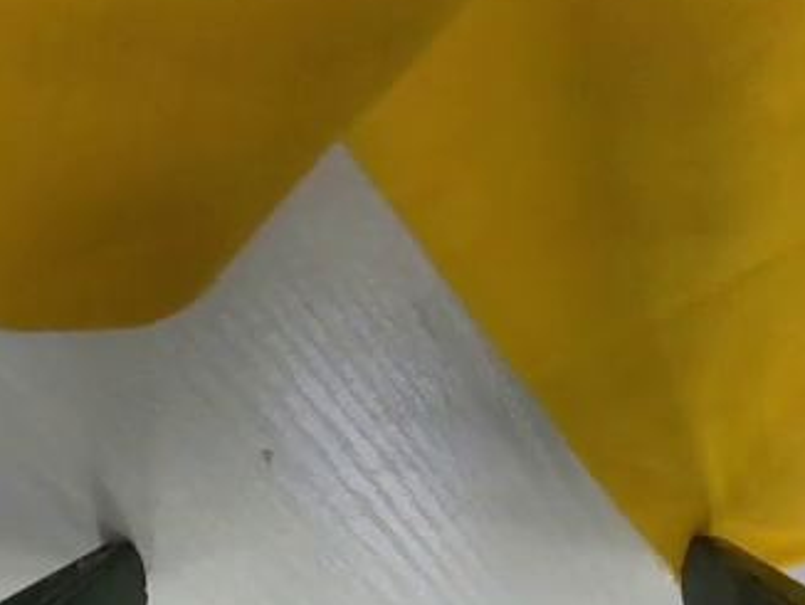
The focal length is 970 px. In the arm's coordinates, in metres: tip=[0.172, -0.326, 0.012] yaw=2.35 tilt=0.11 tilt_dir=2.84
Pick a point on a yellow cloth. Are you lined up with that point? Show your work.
Yellow cloth: at (779, 141)
Spot straight below the gripper: (411, 562)
Gap right in the picture ≈ 0.035 m
Gap up in the picture ≈ 0.074 m
Picture right, in the arm's axes = (cos(yaw), sin(yaw)) = (cos(2.35), sin(2.35)) = (-0.703, 0.711)
Picture up, in the arm's axes = (-sin(yaw), cos(yaw)) = (-0.711, -0.703)
Move = gap right * picture right + gap up * picture up = 0.035 * (-0.703, 0.711) + 0.074 * (-0.711, -0.703) = (-0.077, -0.027) m
Goal = tip + move = (0.172, -0.326) + (-0.077, -0.027) = (0.095, -0.353) m
Length of the move = sqrt((-0.077)^2 + (-0.027)^2) = 0.082 m
Lined up (within 0.02 m)? 0.082 >= 0.02, so no
